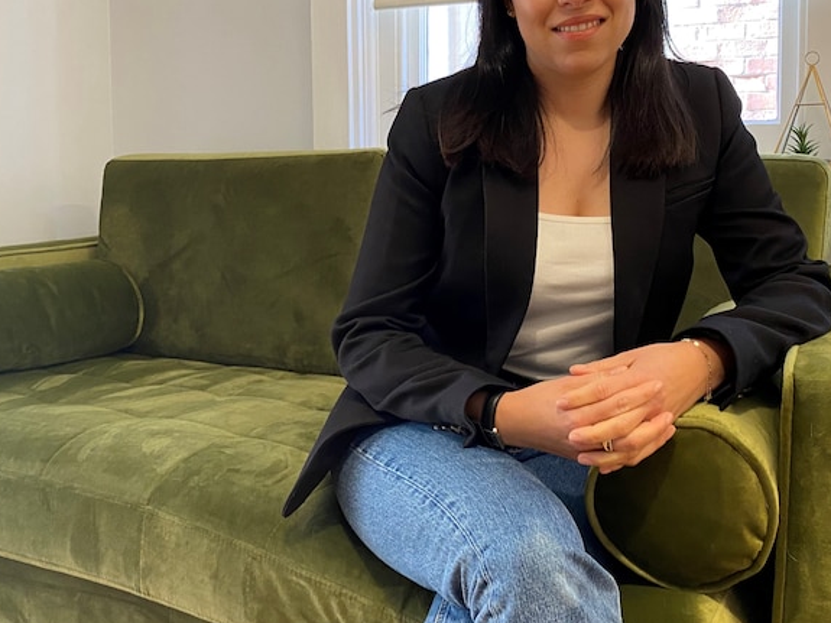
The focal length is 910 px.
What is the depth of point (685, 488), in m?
0.909
